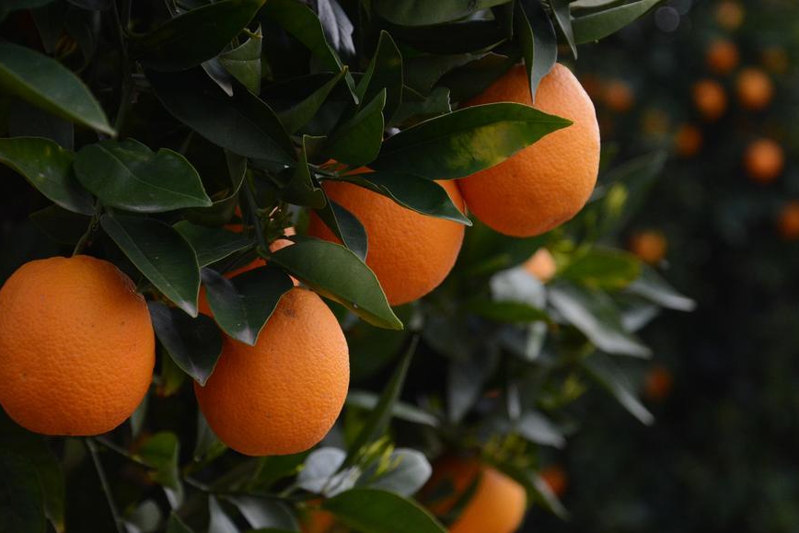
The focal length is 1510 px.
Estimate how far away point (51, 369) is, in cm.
64.1
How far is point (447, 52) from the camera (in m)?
0.733
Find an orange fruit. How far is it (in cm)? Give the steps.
Location: (70, 347)
Opposite edges: (64, 259), (75, 434)
Size in pixels = √((75 - 64)² + (434 - 259)²) = 175 px
True size ≈ 7.6 cm
Distance from the camera = focal length × true size / size in pixels = 1510 × 7.6 / 175 = 65.6 cm
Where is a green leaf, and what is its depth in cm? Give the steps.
Location: (466, 141)
Opposite edges: (371, 165), (569, 121)
Size in pixels = √((569 - 371)² + (165 - 121)²) = 203 px
True size ≈ 9.3 cm
Distance from the camera = focal length × true size / size in pixels = 1510 × 9.3 / 203 = 69.2 cm
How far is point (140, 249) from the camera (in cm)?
64.1
